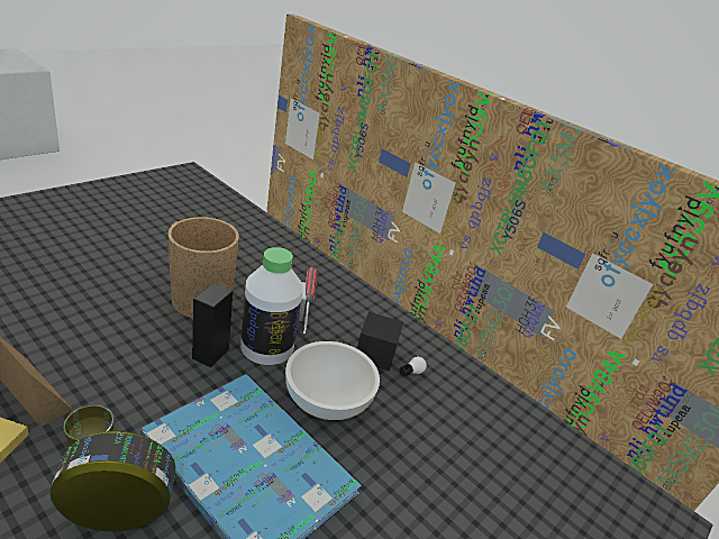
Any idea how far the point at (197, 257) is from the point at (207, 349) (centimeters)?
10.3 cm
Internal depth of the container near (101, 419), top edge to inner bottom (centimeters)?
1.4 cm
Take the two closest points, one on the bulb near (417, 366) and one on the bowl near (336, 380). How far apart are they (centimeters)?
5.0 cm
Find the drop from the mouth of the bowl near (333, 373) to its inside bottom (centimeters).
3.7 cm
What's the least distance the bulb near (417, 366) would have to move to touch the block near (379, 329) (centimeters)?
1.0 cm
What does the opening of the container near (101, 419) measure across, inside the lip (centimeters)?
3.8 cm
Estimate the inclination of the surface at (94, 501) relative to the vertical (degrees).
0°
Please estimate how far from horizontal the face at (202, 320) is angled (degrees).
90°
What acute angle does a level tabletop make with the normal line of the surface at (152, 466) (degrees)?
46°
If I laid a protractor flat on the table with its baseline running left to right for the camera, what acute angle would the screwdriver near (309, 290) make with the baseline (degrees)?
90°
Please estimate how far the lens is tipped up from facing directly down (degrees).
57°
